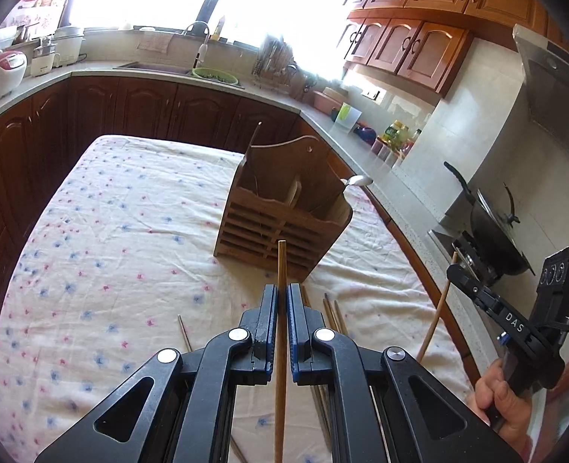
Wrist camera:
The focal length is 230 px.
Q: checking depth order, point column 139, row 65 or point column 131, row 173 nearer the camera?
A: point column 131, row 173
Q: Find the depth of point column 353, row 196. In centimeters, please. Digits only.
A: 67.1
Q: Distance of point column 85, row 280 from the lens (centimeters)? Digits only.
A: 19.3
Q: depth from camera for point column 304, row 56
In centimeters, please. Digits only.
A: 153.7
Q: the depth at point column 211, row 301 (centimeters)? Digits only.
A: 26.1
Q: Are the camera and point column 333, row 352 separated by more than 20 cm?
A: No.
